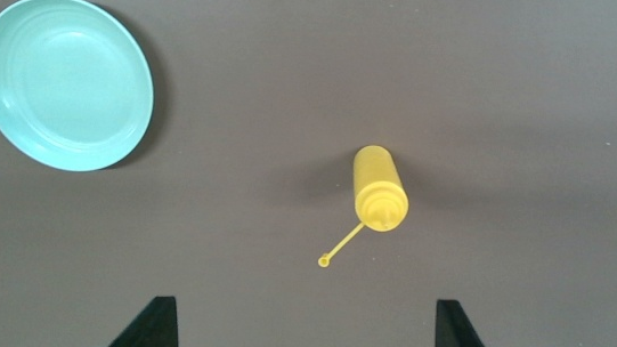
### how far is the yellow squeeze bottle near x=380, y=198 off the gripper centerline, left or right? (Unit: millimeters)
49 to the right

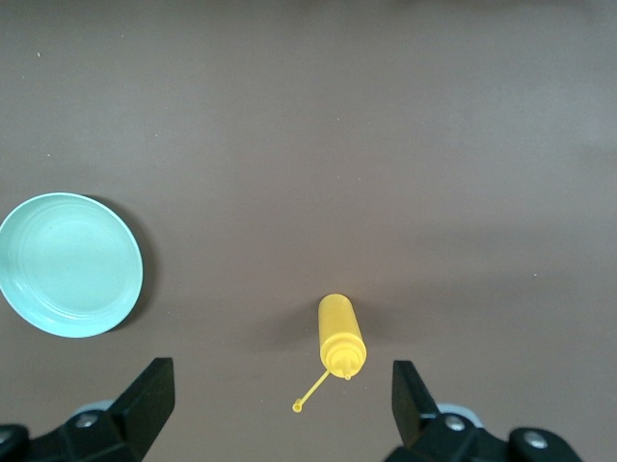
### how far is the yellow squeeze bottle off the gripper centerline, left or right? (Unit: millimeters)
44 to the right

